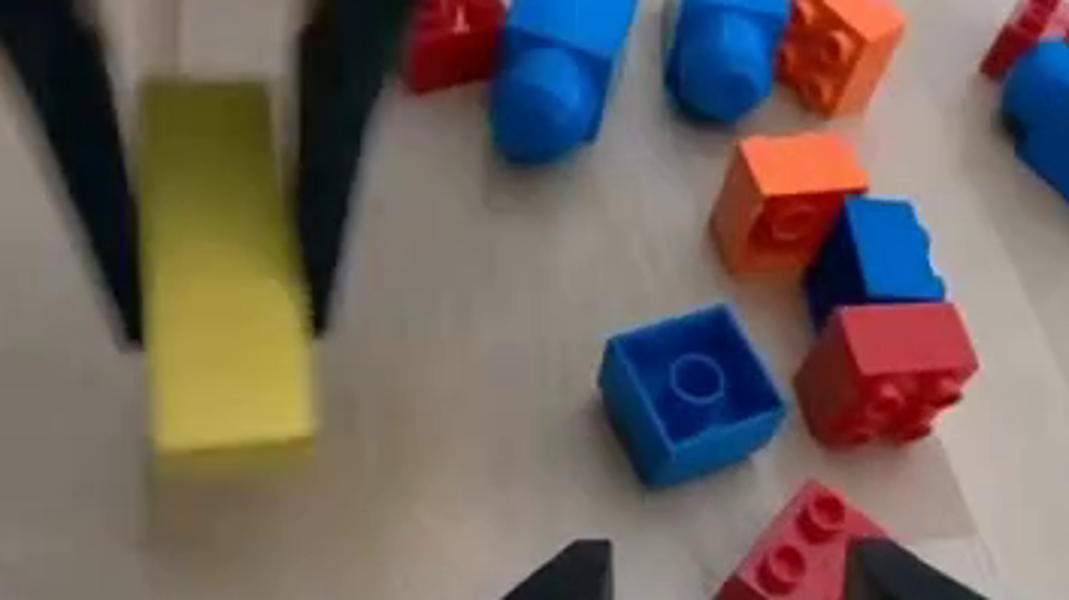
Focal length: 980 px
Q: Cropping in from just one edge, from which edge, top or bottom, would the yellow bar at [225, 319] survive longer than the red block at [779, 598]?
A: bottom
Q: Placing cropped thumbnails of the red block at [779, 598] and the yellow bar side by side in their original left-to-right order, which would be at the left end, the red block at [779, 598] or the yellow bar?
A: the yellow bar
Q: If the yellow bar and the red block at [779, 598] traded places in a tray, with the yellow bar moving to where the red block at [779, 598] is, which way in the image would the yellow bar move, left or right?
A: right
